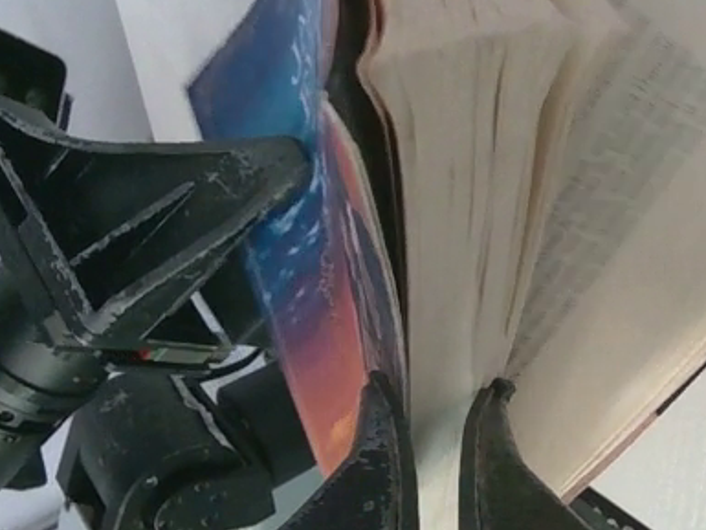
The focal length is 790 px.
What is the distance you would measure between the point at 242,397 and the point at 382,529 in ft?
1.103

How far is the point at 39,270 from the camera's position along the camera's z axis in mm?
259

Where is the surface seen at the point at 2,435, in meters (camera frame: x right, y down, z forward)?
(-0.130, 0.064, 0.309)

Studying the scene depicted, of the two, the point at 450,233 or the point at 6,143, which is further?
the point at 6,143

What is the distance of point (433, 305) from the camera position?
0.401 ft

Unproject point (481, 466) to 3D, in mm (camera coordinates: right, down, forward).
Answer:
(17, 26, 99)

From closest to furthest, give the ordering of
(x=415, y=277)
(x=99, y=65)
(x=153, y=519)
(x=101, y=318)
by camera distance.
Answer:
(x=415, y=277), (x=101, y=318), (x=153, y=519), (x=99, y=65)

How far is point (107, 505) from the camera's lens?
374 millimetres

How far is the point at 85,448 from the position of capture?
1.289 ft

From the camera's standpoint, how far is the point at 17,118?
0.271 meters

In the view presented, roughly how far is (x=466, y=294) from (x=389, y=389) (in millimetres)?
20

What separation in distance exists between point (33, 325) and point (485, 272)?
199mm

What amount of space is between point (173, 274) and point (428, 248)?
138 millimetres

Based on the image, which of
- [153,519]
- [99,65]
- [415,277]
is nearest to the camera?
[415,277]

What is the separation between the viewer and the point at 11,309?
286 mm

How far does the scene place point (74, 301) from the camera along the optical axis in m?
0.249

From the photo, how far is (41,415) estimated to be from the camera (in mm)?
308

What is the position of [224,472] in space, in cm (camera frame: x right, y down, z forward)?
(-5.9, 9.8, 37.8)

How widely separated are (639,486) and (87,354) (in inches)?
7.86

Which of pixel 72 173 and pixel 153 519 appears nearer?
pixel 72 173

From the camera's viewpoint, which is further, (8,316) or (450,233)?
(8,316)

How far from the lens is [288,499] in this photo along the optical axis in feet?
1.340
